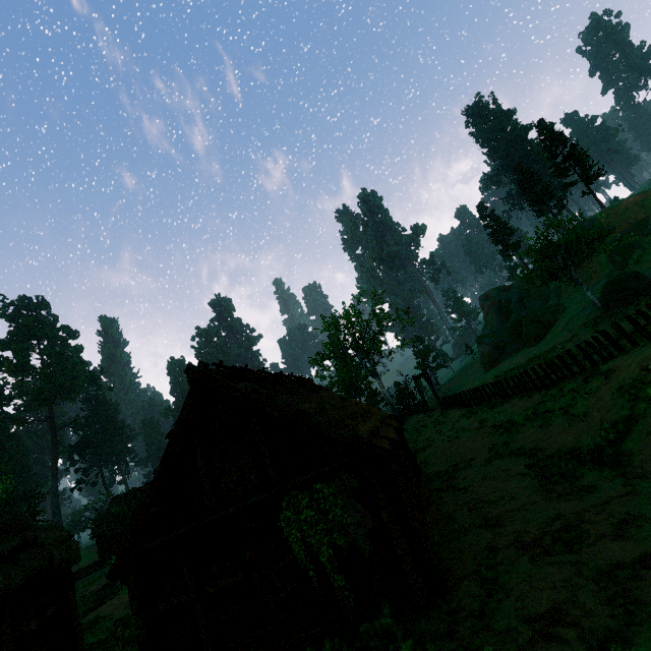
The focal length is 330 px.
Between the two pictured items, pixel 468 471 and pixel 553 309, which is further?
pixel 553 309

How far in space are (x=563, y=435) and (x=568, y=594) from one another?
9.37 metres

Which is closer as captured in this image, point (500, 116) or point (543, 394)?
point (543, 394)

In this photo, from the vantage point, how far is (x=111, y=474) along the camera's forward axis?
73.3 meters

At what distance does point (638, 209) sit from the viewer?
126 ft

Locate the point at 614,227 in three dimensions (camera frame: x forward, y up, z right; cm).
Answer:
(3972, 1198, 3531)

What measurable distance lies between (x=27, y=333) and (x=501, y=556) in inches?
3531

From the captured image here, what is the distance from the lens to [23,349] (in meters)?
65.3

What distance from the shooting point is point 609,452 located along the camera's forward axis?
10.9 meters

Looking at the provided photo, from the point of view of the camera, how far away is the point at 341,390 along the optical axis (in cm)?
6344

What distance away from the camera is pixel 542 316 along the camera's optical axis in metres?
42.1

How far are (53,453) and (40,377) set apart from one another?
50.2 ft

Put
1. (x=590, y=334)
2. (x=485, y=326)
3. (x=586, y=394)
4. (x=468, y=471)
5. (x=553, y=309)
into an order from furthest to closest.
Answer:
(x=485, y=326) > (x=553, y=309) > (x=590, y=334) > (x=468, y=471) > (x=586, y=394)

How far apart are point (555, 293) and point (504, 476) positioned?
4469 cm

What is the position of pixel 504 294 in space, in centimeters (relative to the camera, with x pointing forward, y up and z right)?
(5891, 561, 3231)

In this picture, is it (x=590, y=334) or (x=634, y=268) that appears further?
(x=634, y=268)

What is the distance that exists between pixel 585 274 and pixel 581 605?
158 feet

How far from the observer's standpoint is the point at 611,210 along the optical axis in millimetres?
41625

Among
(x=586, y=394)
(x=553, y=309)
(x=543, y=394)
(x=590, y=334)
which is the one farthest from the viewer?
(x=553, y=309)

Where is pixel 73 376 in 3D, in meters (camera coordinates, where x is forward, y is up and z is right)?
(66.31, -10.46, -51.29)

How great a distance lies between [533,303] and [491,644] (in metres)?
55.5

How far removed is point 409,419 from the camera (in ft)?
114

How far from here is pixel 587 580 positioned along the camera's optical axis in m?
6.33
